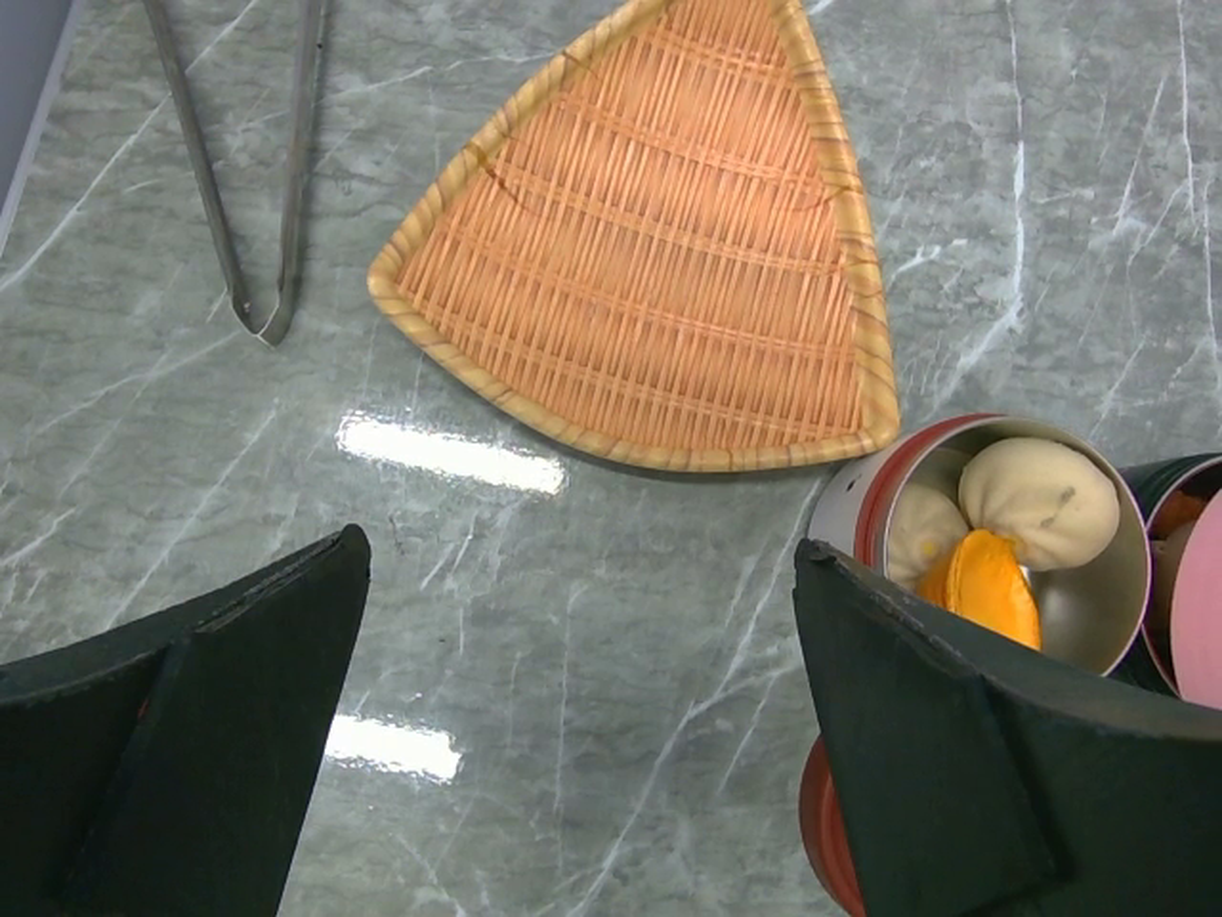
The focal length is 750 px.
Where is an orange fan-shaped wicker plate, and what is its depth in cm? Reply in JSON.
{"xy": [638, 262], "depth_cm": 34.7}
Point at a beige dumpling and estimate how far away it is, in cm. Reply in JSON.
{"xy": [1033, 491], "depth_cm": 28.4}
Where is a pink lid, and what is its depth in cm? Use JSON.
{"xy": [1198, 581], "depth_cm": 28.2}
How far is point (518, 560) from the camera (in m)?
0.336
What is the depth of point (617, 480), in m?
0.345
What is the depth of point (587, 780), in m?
0.329
